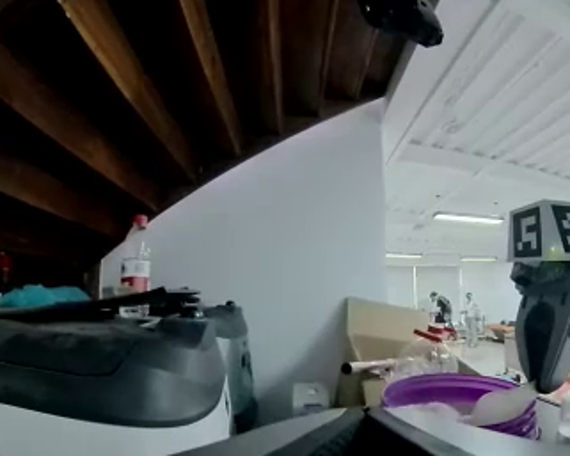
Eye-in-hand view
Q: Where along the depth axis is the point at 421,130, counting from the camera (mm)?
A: About 2216 millimeters
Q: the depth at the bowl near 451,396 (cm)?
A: About 25.3 centimeters
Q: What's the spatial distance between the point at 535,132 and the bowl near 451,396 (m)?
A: About 2.819 meters
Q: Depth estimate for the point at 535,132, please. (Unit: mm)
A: About 1781 millimeters
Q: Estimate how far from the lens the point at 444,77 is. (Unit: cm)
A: About 131.5 centimeters
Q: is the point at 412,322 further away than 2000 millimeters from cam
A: No
